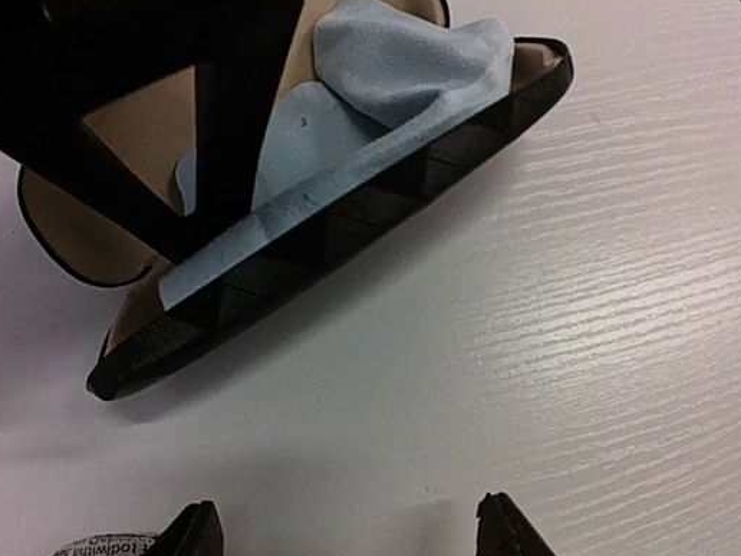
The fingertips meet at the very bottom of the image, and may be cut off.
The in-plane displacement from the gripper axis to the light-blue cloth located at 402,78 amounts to 1.9 cm right and 8.3 cm up.
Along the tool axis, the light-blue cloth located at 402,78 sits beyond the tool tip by 7.9 cm.
